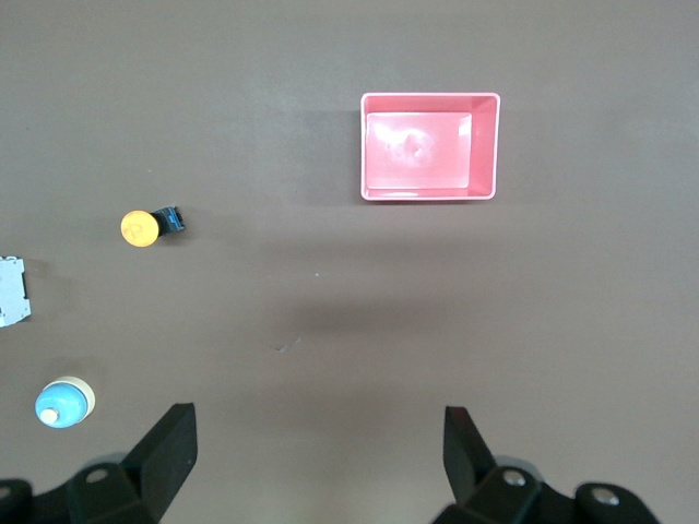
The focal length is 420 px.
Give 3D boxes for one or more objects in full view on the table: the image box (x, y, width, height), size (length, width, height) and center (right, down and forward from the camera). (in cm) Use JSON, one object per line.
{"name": "pink plastic bin", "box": [362, 93, 138, 108], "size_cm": [14.5, 11.2, 5.7], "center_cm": [8.7, -12.9, 48.4]}
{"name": "light blue plastic part", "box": [35, 382, 53, 46], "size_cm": [5.1, 5.1, 4.6], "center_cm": [-36.0, 17.8, 53.9]}

